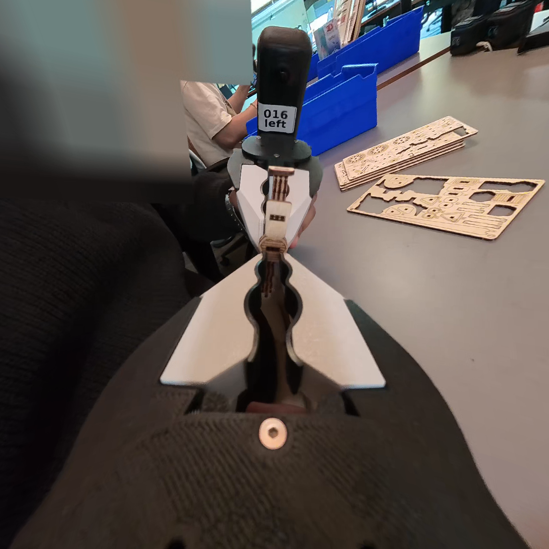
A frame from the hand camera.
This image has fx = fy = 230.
Please identify which of the partly punched sheet at x=445, y=205 and the table at x=416, y=312 is nearest the camera. Tell me briefly.
The nearer one is the table.
Less than 15 centimeters between the lens and the point at x=389, y=169?
no
Which is closer to the camera if you compare the point at x=350, y=216 and the flat plate at x=277, y=214? Tell me briefly.
The flat plate at x=277, y=214 is closer to the camera.
Using depth, how far is the partly punched sheet at x=445, y=205 from the table at x=416, y=312? Tell me briefly.
Just about 14.2 centimeters.
For the point at x=532, y=416 and the point at x=250, y=107, which is farther from the camera? Tell me briefly.
The point at x=250, y=107, it's more distant.
So how far away from us is the point at x=387, y=390 in this picture? Tell me briefly.
6.3 centimeters or so.
